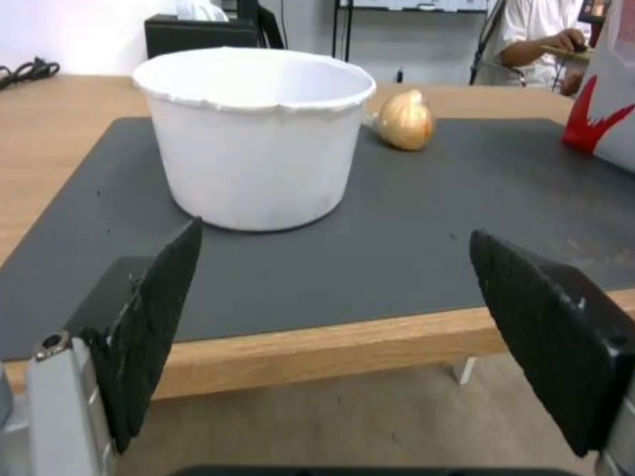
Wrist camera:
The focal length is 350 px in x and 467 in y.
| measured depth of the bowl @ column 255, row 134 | 0.283 m |
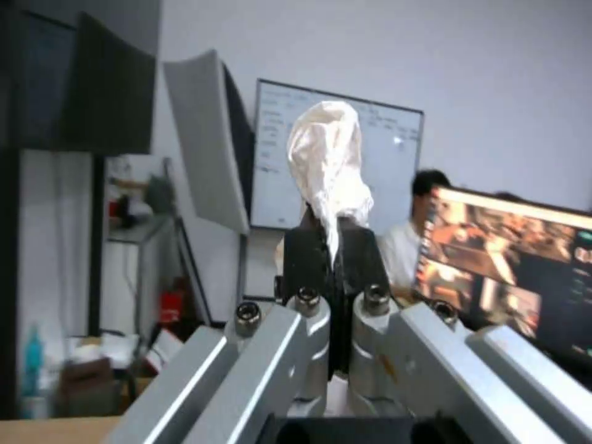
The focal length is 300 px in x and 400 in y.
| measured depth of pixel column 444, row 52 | 2.866 m |
